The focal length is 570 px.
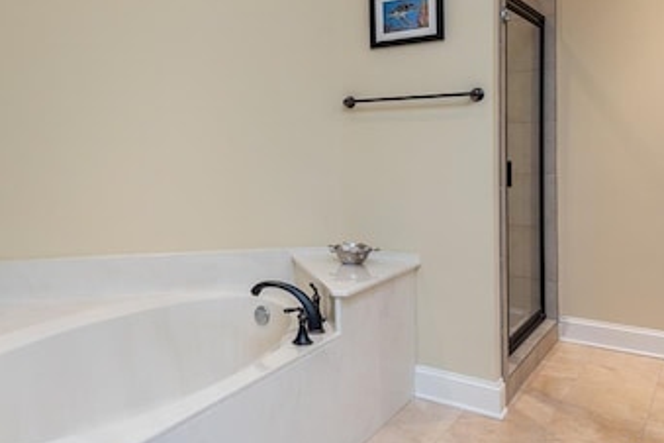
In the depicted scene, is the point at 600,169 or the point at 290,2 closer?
the point at 290,2

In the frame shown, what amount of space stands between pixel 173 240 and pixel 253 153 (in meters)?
0.52

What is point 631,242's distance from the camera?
10.0 feet

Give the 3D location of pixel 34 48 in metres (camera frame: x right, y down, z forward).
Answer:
(-1.21, -0.70, 2.17)

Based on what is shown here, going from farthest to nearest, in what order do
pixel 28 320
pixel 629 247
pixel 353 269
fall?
1. pixel 629 247
2. pixel 353 269
3. pixel 28 320

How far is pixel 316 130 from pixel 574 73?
148 cm

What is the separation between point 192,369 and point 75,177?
925 millimetres

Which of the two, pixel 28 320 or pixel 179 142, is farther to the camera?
pixel 179 142

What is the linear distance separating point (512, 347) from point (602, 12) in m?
1.76

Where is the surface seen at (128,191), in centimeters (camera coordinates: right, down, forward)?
(-88, -13, 235)

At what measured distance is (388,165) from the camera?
251cm

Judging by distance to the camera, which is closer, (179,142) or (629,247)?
(179,142)

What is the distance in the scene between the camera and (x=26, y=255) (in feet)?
7.34

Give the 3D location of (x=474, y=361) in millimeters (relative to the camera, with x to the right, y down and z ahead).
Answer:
(564, 561, 2393)

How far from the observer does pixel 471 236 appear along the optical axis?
7.73 ft

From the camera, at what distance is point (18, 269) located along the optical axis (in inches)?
87.3

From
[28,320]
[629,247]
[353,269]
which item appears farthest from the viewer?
[629,247]

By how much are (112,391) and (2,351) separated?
451mm

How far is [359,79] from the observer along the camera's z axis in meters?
2.54

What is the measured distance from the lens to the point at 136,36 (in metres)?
2.30

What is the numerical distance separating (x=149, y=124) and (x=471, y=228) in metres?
1.41

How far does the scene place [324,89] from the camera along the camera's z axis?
102 inches

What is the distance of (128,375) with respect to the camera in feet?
6.80
